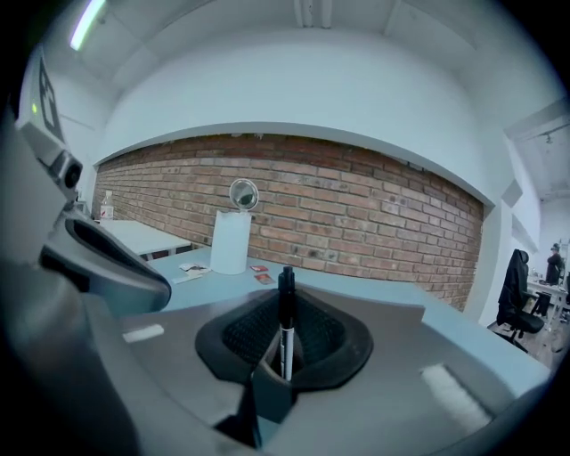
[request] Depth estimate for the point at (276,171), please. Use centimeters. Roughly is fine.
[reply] 65
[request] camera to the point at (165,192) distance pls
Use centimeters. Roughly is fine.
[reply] 74
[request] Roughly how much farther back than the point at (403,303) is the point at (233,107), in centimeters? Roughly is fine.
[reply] 18
